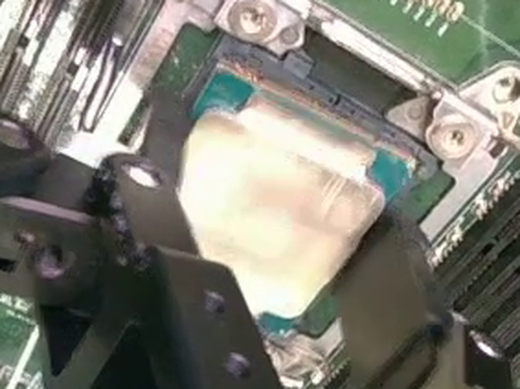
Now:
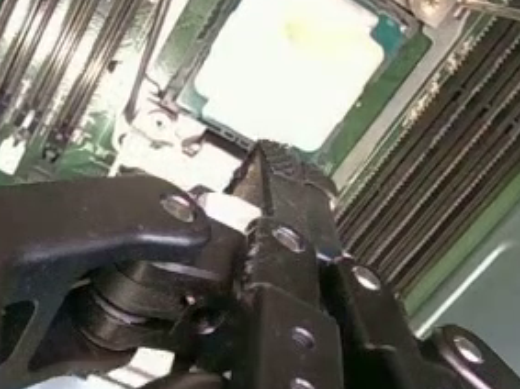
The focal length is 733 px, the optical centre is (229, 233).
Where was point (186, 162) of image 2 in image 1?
hidden
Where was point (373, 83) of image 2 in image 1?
[374, 233]
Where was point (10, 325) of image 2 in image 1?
on the gripper
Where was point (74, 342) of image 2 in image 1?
on the gripper
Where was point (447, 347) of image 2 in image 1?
on the gripper
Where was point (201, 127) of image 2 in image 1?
hidden
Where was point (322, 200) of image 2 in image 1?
out of view
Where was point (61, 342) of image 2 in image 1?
on the gripper
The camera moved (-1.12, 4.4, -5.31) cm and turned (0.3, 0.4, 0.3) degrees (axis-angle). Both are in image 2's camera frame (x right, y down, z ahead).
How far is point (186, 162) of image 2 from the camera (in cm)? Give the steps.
Match in image 1: hidden, so can't triangulate
Depth ≈ 22.3 cm
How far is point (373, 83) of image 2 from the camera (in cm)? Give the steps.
Match in image 1: (374, 233)
Lens distortion: small
Without the rotation = (374, 233) rotated by (-0.3, -0.4, -0.3) degrees = (369, 236)
Parallax in y = 236 - 83 = 153 px
Pixels from centre = 236 - 233 = 3 px
Depth = (focal length × move down - pixels from centre × move ahead) / parallax = (733 × 4.4 - 3 × (-5.31)) / 153 = (3225.2 - (-15.93)) / 153 = 3241.13 / 153 = 21.2 cm
